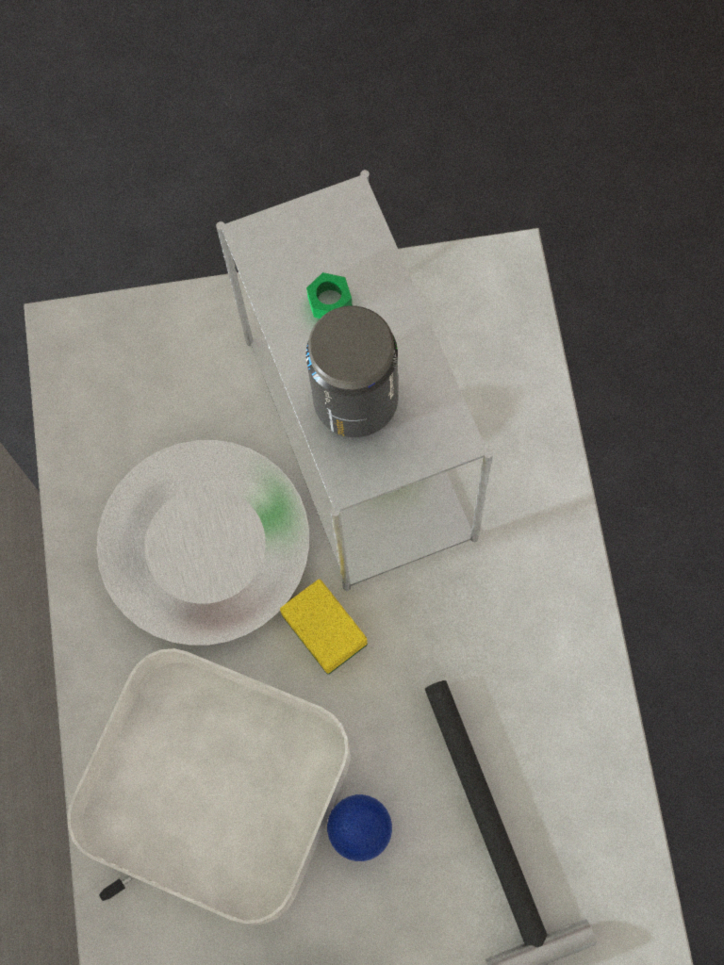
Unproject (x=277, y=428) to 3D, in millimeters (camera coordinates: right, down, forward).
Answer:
(-96, -62, 1669)

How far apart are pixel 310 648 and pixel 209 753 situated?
154 mm

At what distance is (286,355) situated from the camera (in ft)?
4.549

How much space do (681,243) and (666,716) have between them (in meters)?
0.825

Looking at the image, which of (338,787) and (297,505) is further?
(297,505)

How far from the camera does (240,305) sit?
1.597m

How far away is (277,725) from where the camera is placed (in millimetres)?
1561

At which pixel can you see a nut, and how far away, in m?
(324, 286), 1.396 m

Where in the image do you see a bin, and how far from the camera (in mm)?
(210, 786), 1543 mm

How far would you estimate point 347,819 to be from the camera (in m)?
1.469

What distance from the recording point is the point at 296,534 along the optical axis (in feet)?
5.287

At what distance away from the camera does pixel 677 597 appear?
234.4 cm

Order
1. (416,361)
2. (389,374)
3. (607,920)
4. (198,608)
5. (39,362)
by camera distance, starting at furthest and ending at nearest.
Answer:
(39,362) → (198,608) → (607,920) → (416,361) → (389,374)

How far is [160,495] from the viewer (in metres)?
1.641

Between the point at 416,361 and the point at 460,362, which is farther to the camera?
the point at 460,362

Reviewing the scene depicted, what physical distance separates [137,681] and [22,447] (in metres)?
1.001

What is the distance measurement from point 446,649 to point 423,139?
1.305 meters

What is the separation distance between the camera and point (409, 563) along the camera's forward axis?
161.4cm

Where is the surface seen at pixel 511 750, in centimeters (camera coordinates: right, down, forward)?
(15.8, 28.4, 154.9)
